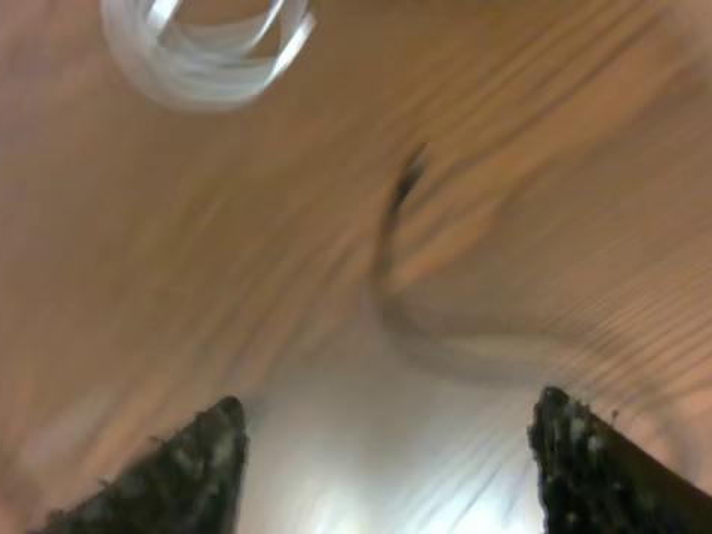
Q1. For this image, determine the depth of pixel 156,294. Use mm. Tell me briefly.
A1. 344 millimeters or so.

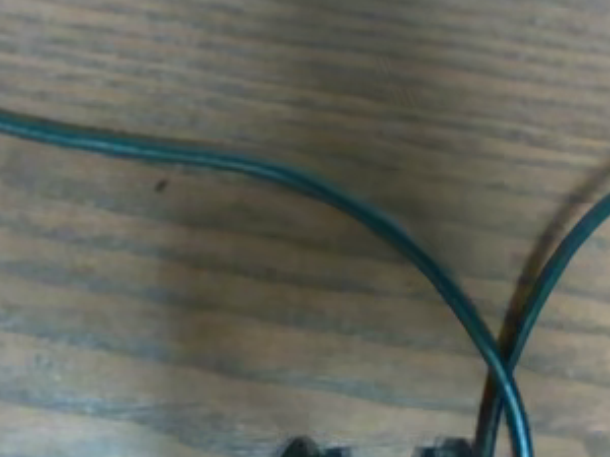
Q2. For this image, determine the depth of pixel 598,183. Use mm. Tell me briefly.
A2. 177 millimeters or so.

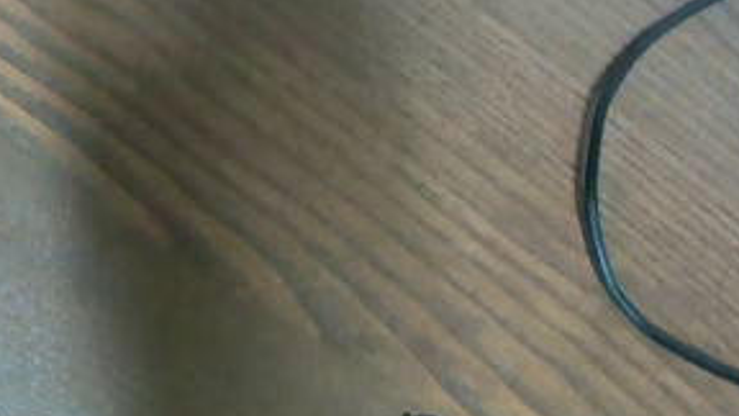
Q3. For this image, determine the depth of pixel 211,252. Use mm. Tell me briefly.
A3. 273 millimeters or so.

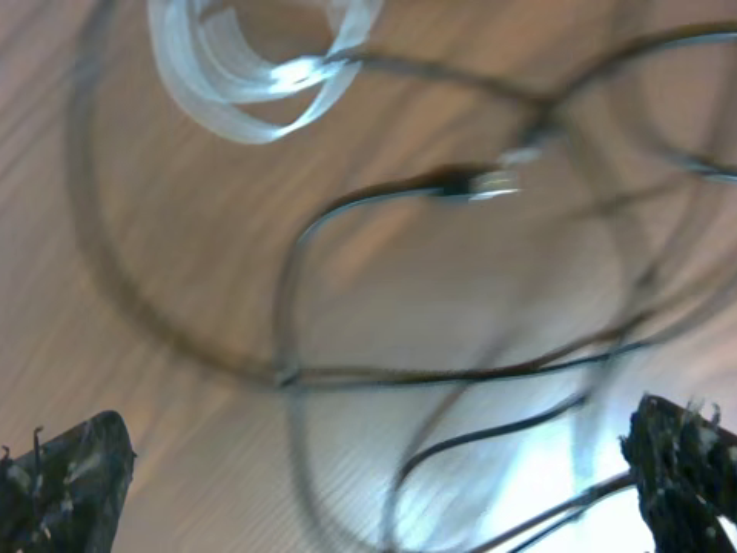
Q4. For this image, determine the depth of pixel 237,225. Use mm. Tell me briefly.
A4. 301 millimeters or so.

